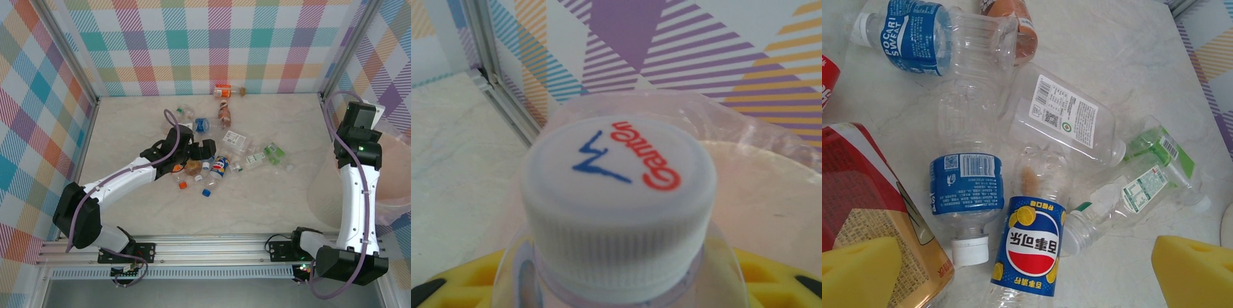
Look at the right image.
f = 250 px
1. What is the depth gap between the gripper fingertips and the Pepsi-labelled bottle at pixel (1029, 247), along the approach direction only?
0.086 m
